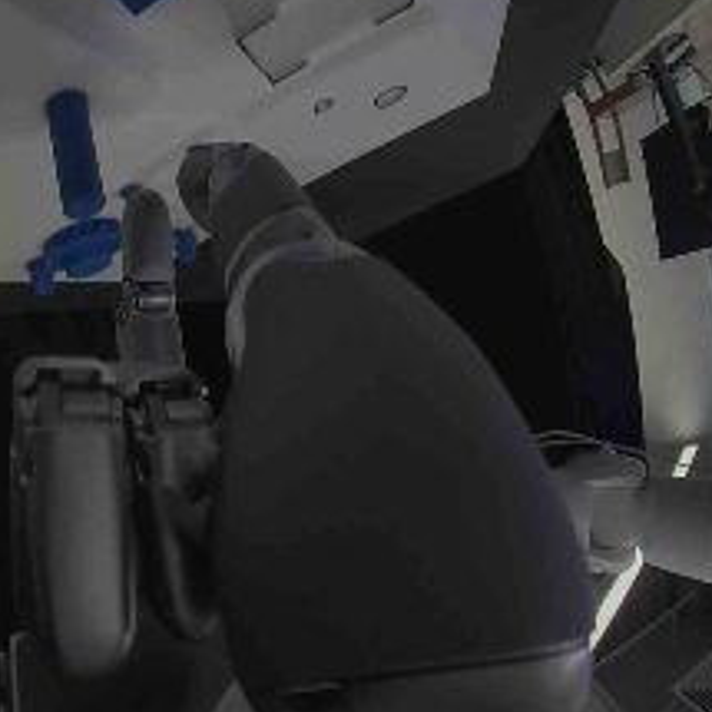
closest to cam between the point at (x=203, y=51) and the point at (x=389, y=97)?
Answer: point at (x=203, y=51)
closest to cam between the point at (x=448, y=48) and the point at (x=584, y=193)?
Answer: point at (x=448, y=48)
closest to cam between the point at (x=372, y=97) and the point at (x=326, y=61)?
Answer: point at (x=326, y=61)
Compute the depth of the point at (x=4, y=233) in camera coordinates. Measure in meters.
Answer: 0.210
